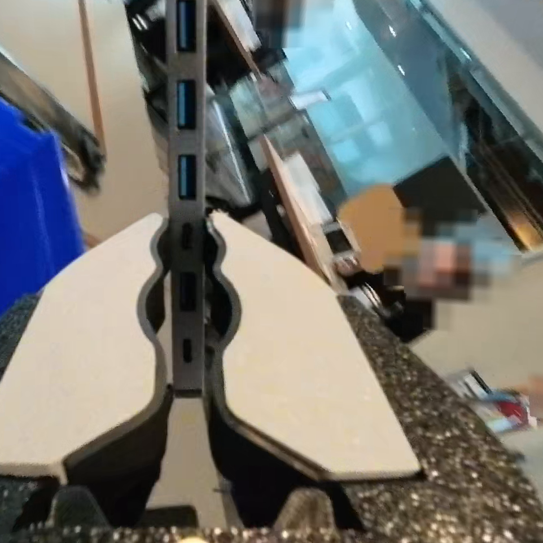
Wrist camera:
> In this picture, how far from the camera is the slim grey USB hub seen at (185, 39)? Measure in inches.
around 4.2in
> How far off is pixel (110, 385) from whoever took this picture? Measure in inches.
around 2.8in
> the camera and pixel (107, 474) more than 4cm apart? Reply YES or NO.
YES
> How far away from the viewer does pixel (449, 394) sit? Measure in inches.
around 3.3in
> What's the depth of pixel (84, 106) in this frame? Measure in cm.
around 60.0cm
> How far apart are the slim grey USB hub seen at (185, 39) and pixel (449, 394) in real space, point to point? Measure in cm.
around 9.5cm
